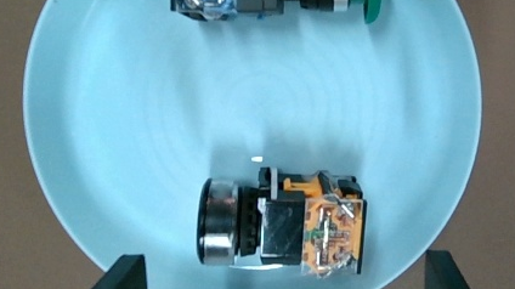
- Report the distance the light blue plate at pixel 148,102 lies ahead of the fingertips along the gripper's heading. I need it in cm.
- 4.5 cm.
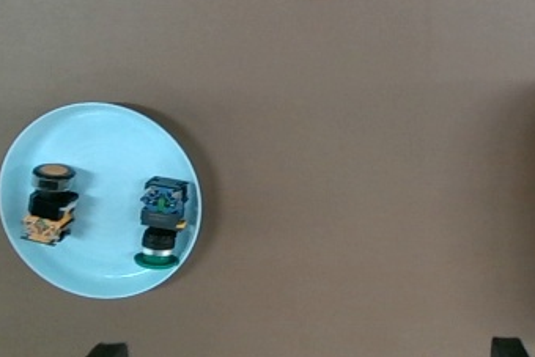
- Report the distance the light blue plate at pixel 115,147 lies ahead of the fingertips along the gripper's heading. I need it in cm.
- 39.4 cm.
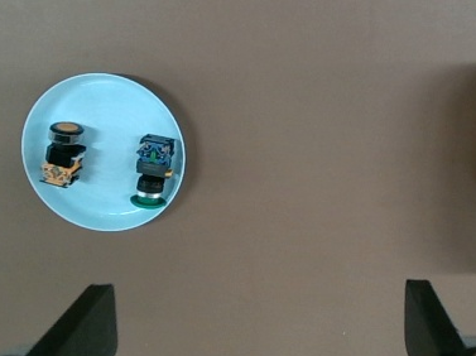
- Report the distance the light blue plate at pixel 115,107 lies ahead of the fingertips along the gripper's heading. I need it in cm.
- 39.3 cm.
